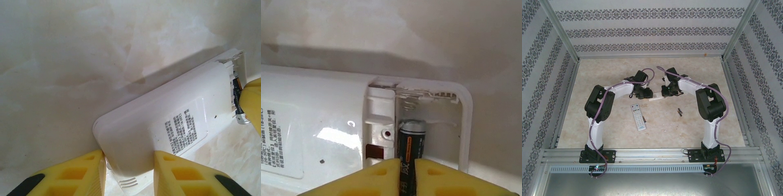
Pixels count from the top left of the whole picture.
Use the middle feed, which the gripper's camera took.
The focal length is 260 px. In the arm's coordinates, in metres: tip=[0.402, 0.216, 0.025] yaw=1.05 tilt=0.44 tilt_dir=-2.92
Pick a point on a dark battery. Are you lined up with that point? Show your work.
Dark battery: at (410, 139)
Where the gripper would land: (418, 154)
Offset right in the picture ≈ 0.000 m
Offset up in the picture ≈ 0.010 m
Picture right, in the arm's axes = (cos(yaw), sin(yaw)) = (cos(1.05), sin(1.05)) = (0.498, 0.867)
Picture up, in the arm's axes = (-sin(yaw), cos(yaw)) = (-0.867, 0.498)
Move = offset right · picture right + offset up · picture up = 0.000 · (0.498, 0.867) + 0.010 · (-0.867, 0.498) = (-0.009, 0.005) m
New position = tip + move = (0.402, 0.216) + (-0.009, 0.005) = (0.393, 0.221) m
Length of the move = √((-0.009)² + 0.005²) = 0.010 m
Lined up (within 0.02 m)? 0.010 < 0.02, so yes
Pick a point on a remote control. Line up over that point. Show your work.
Remote control: at (293, 122)
Where the gripper would land: (418, 154)
Offset right in the picture ≈ -0.044 m
Offset up in the picture ≈ 0.015 m
Picture right, in the arm's axes = (cos(yaw), sin(yaw)) = (cos(1.05), sin(1.05)) = (0.498, 0.867)
Picture up, in the arm's axes = (-sin(yaw), cos(yaw)) = (-0.867, 0.498)
Move = offset right · picture right + offset up · picture up = -0.044 · (0.498, 0.867) + 0.015 · (-0.867, 0.498) = (-0.035, -0.031) m
New position = tip + move = (0.402, 0.216) + (-0.035, -0.031) = (0.367, 0.185) m
Length of the move = √((-0.035)² + (-0.031)²) = 0.047 m
Lined up already (within 0.02 m)? 0.047 ≥ 0.02, so no
